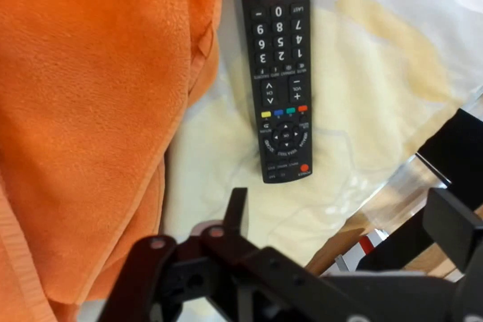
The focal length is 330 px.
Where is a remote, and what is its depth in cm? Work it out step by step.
Position in the image: (281, 98)
Edge pixels: (252, 91), (311, 91)
Apparent span = 311 - 252 = 59 px
Actual span ≈ 5.1 cm
Depth = focal length · actual span / apparent span = 330 · 5.1 / 59 = 28.5 cm
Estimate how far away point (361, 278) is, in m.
0.094
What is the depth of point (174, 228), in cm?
33.1
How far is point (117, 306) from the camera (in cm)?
8.2
